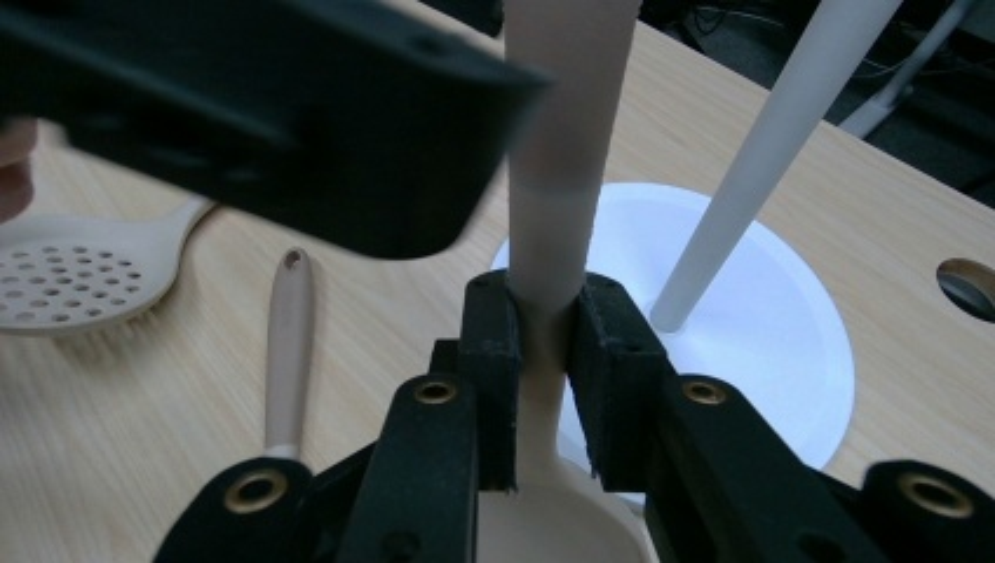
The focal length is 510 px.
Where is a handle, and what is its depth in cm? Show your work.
Location: (292, 299)
Opposite edges: (269, 353), (311, 355)
Size in pixels = sqrt((311 - 269)**2 + (355 - 353)**2) = 42 px
Real size ~ 2.1 cm
Depth = focal length * real size / size in pixels = 510 * 2.1 / 42 = 25.5 cm
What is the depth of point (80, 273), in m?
0.280
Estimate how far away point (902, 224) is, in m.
0.357
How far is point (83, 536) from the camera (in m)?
0.228
